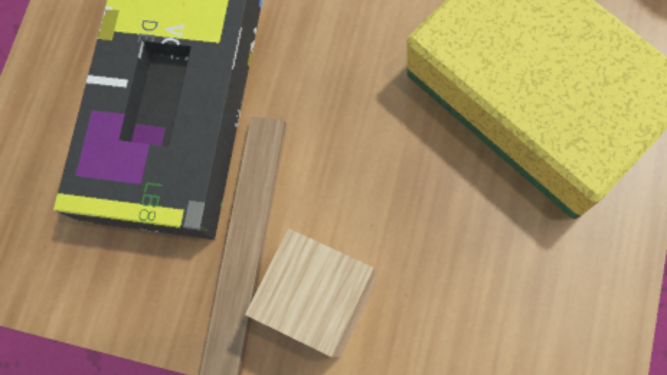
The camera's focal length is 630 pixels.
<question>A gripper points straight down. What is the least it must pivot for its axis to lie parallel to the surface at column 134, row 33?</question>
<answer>90 degrees</answer>
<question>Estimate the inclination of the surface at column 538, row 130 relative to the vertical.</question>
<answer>90 degrees</answer>
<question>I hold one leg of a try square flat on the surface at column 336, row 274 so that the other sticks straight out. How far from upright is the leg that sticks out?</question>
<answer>0 degrees</answer>
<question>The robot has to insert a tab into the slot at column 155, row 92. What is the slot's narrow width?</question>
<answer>0.7 inches</answer>
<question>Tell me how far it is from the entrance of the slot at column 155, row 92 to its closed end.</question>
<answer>0.4 inches</answer>
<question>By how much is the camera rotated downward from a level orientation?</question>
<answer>73 degrees</answer>
